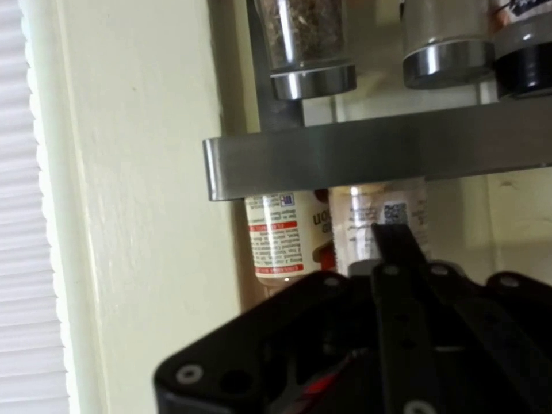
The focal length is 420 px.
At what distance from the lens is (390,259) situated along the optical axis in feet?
0.436

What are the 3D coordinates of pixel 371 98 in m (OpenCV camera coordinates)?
(0.055, -0.063, 0.240)

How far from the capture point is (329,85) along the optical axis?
0.203 m

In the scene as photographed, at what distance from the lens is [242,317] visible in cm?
10.5

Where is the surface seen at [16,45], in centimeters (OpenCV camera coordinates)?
(-20.8, -13.0, 36.1)

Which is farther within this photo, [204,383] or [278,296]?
[278,296]

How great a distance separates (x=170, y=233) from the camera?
0.782 feet

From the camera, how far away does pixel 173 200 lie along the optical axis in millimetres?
237

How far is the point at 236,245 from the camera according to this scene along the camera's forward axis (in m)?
0.232

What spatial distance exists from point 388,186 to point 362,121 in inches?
1.08

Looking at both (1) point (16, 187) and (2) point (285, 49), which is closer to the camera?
(2) point (285, 49)

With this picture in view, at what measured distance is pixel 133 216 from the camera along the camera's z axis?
24.2 cm

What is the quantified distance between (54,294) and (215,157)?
0.271m

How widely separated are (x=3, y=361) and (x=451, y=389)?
1.327 ft

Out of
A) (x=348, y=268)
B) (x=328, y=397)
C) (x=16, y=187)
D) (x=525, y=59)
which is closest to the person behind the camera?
(x=328, y=397)

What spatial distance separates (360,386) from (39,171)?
35.5 centimetres

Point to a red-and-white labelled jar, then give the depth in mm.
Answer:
[280,241], 200 mm

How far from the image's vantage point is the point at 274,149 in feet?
0.535
